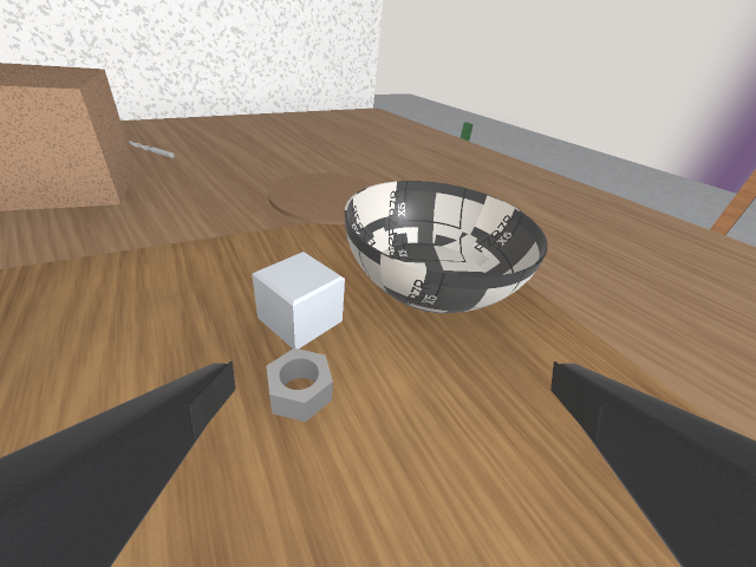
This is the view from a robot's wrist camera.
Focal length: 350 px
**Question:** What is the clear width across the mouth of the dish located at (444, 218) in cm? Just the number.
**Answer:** 11.9

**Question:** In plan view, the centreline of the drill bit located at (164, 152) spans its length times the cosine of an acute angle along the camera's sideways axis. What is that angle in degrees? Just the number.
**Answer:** 25

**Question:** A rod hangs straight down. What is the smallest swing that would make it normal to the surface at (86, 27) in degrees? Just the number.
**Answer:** 90

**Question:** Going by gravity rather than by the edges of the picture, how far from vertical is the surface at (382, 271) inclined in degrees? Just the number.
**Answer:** 15

